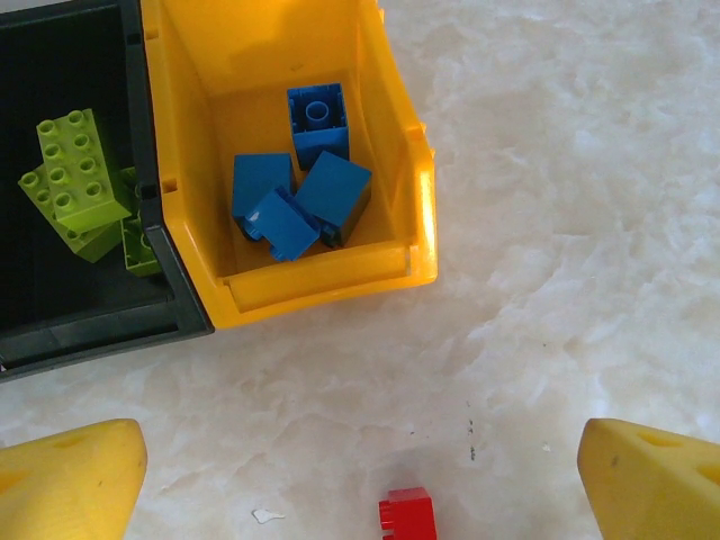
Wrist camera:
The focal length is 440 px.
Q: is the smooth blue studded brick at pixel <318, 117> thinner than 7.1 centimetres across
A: Yep.
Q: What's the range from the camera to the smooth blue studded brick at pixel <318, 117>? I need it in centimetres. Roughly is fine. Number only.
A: 26
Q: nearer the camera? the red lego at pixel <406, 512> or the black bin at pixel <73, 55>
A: red lego
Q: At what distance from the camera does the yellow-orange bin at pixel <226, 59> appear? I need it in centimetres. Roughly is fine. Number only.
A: 28
